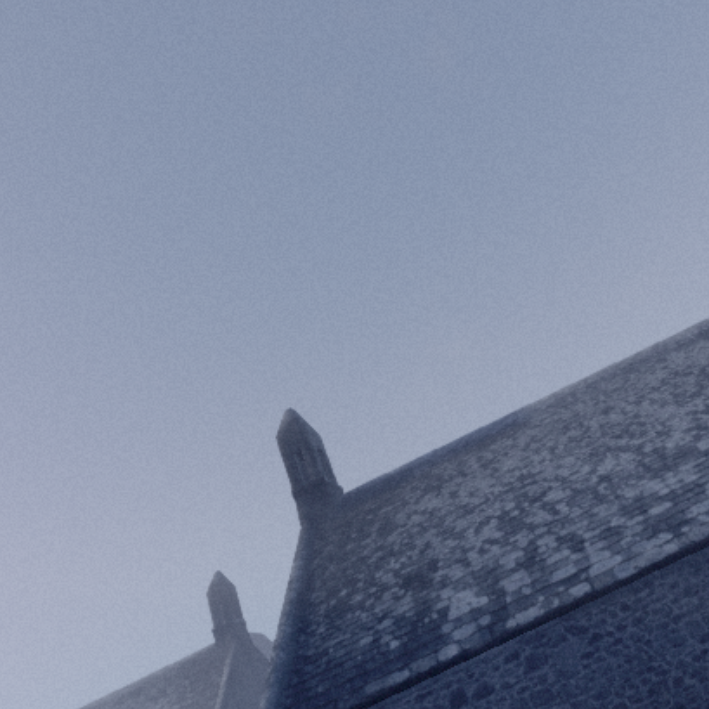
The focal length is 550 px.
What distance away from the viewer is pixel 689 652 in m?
9.90

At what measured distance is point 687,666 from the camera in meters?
9.82

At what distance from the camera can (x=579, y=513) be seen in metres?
12.9

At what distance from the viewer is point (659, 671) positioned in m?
9.94

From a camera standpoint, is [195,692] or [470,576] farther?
[195,692]

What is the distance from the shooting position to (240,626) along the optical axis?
35530mm

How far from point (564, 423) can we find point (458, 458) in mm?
3710

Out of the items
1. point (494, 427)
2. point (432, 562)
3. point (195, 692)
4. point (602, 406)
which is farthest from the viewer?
point (195, 692)

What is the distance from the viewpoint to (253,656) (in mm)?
35328

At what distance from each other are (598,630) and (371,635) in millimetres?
5198

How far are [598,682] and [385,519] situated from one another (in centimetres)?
804

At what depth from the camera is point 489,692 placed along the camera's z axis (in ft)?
35.3

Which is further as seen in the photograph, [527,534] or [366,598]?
[366,598]

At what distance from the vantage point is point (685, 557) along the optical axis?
10.6m

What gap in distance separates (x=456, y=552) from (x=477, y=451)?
4883mm

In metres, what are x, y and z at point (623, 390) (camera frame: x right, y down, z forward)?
(8.86, 1.26, 17.24)

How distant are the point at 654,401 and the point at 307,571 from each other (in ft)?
38.1

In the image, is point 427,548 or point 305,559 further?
point 305,559

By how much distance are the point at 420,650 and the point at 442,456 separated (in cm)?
814

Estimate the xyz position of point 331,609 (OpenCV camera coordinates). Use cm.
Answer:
(-52, 678, 1454)

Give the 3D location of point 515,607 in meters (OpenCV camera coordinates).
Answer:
(3.50, 5.48, 11.39)

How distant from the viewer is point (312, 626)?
14.3 metres

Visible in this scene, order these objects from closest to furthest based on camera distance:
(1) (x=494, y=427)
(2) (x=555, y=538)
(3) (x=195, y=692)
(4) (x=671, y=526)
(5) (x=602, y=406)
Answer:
(4) (x=671, y=526), (2) (x=555, y=538), (5) (x=602, y=406), (1) (x=494, y=427), (3) (x=195, y=692)
